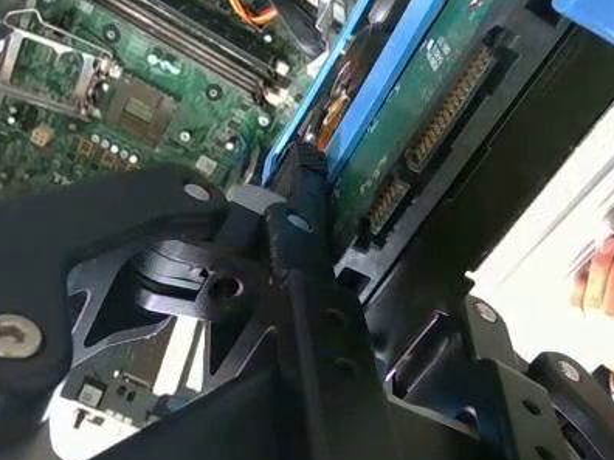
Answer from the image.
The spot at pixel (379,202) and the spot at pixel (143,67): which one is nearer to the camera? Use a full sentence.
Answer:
Comparing the spot at pixel (379,202) with the spot at pixel (143,67), the nearer to the camera is the spot at pixel (379,202).
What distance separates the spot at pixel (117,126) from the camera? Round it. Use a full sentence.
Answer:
The estimated depth of the spot at pixel (117,126) from the camera is 17 inches.
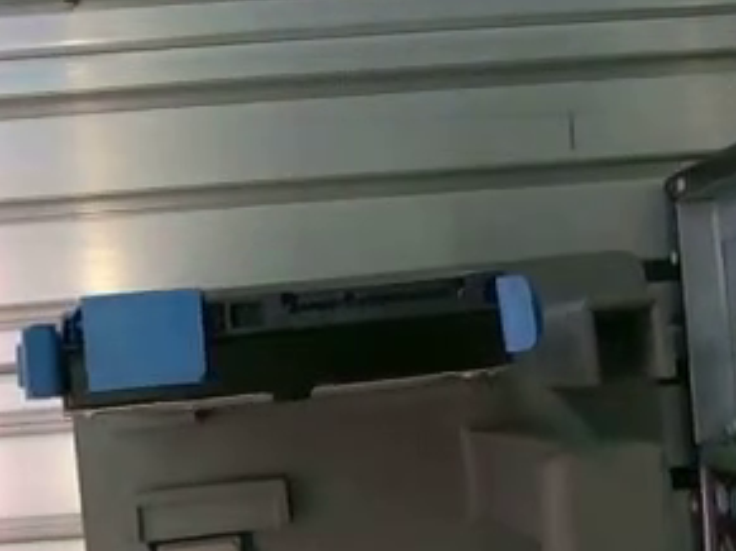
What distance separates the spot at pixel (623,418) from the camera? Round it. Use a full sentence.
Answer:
The estimated depth of the spot at pixel (623,418) from the camera is 15 inches.
